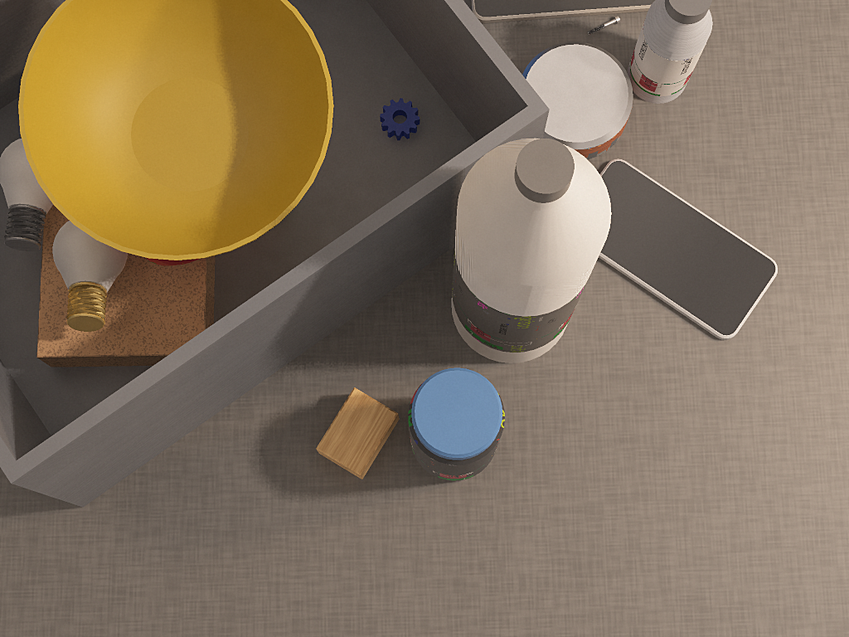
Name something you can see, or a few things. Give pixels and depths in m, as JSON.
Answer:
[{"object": "bulb", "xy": [22, 200], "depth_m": 0.940}, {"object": "bowl", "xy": [176, 120], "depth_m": 0.901}]

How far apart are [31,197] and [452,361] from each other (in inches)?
12.55

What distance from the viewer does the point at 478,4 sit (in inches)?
41.04

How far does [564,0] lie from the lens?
1.043 meters

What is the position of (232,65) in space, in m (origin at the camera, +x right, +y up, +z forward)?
(-0.128, 0.169, 0.903)

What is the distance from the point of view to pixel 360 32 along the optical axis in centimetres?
104.3

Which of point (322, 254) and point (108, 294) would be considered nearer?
point (322, 254)

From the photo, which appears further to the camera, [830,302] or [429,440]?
[830,302]

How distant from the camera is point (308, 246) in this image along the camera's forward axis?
1.006m

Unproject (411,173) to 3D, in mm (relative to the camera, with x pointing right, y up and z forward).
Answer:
(-10, 109, 1018)

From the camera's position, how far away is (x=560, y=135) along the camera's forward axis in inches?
38.99

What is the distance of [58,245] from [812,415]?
1.793 ft

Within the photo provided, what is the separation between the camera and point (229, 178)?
2.946 ft

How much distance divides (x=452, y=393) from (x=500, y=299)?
0.082 meters

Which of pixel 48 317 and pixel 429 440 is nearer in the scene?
pixel 429 440

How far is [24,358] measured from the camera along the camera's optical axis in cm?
98.9

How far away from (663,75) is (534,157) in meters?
0.321

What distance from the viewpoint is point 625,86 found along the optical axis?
99.8 centimetres
